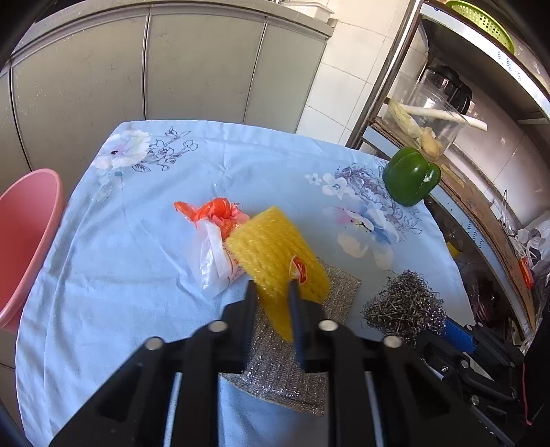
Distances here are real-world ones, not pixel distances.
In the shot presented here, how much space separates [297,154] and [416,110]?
1.401ft

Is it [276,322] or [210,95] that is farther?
[210,95]

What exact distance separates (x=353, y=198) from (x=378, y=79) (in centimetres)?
34.6

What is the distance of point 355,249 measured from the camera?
0.208 m

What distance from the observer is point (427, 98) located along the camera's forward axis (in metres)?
0.363

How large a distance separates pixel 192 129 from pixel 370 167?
28.0cm

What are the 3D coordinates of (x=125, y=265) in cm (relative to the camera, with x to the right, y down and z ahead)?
(-11.7, 2.5, 13.7)

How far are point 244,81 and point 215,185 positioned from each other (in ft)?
2.117

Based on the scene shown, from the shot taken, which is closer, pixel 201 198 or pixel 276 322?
pixel 276 322

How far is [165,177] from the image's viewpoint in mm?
200

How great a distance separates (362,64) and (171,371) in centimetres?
103.2

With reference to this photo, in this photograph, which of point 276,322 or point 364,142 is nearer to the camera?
point 276,322

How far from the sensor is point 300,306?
0.091 m

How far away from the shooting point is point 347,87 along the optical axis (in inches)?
28.83

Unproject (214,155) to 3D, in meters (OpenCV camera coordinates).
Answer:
(-0.071, -0.094, 0.237)

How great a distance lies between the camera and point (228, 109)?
0.675m

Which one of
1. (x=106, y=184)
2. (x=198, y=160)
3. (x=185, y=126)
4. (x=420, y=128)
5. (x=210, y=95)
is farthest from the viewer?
(x=210, y=95)

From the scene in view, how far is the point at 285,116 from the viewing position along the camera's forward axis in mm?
916

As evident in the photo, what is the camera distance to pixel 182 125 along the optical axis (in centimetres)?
25.1

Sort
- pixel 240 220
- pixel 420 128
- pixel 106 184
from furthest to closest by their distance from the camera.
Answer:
pixel 420 128, pixel 106 184, pixel 240 220

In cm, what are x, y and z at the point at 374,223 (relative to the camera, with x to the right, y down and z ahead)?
(12.6, -1.3, 24.3)

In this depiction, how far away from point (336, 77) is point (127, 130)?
35.71 inches

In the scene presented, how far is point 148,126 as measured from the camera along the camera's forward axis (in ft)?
0.774
